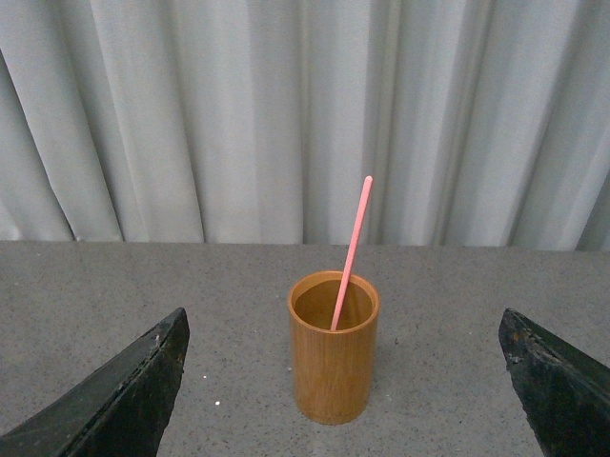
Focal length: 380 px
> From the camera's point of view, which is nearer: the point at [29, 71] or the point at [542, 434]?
the point at [542, 434]
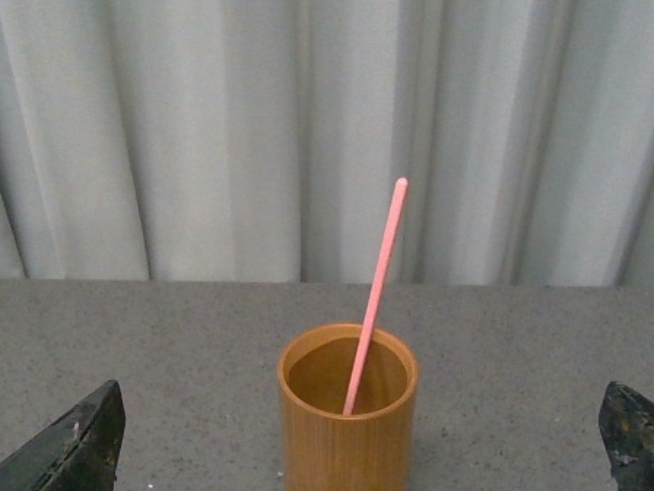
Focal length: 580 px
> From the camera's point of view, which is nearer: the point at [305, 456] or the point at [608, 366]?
the point at [305, 456]
